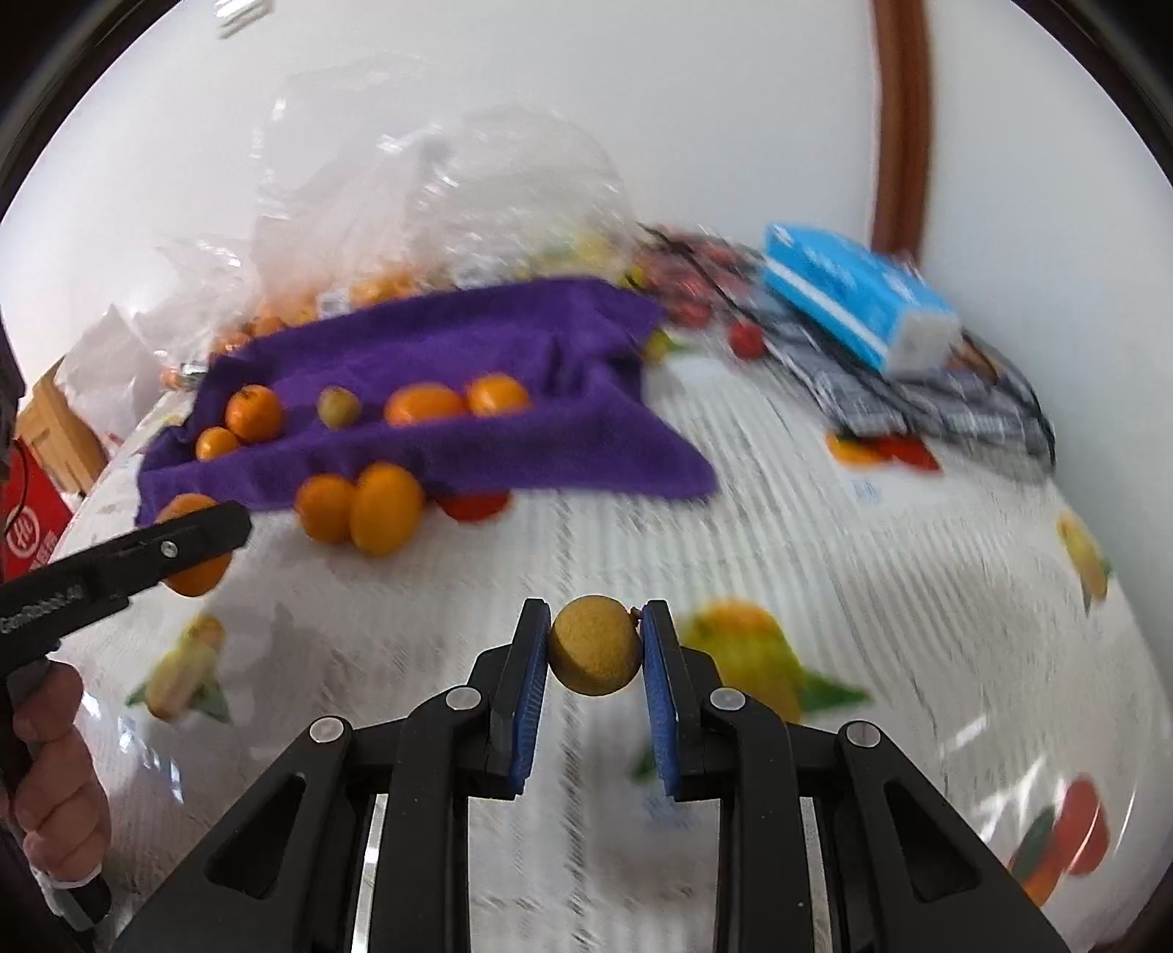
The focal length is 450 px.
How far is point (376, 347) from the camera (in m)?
0.341
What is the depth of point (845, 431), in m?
0.225
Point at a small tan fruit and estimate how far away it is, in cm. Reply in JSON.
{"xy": [592, 655], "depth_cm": 10.4}
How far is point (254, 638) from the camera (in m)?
0.154
